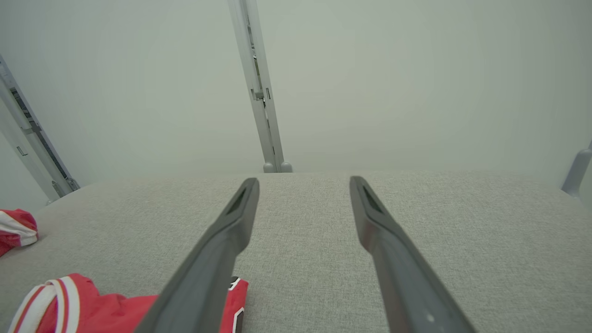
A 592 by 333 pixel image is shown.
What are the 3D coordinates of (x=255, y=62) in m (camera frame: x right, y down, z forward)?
(-0.124, -0.322, 0.707)

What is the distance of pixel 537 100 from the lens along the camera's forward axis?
60.3 cm

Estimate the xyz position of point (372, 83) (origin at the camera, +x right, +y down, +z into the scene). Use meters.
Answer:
(0.224, -0.240, 0.664)

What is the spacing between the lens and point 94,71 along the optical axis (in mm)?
802

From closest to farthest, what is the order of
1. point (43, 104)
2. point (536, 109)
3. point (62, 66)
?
point (536, 109) → point (62, 66) → point (43, 104)

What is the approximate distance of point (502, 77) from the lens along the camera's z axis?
597 mm

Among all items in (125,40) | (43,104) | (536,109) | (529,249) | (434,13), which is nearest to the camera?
(529,249)

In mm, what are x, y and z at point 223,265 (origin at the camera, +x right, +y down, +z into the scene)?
(-23, 31, 71)

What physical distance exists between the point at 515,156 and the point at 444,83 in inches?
13.28

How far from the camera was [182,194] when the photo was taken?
0.455 meters

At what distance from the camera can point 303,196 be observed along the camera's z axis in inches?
15.27

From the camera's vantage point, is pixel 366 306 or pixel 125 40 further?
pixel 125 40

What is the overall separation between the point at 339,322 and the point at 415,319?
0.183 metres

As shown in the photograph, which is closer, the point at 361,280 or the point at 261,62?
the point at 361,280

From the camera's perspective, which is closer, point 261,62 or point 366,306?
point 366,306

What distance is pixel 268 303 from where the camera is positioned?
0.745 feet

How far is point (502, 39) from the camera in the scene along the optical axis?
0.557m

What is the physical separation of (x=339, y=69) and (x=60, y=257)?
72.6cm

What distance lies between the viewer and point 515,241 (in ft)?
0.835

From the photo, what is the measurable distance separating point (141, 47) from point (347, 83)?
68.4 centimetres

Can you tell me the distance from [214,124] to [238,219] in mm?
804

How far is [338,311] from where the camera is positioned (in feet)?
0.695

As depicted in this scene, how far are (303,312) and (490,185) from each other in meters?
0.361
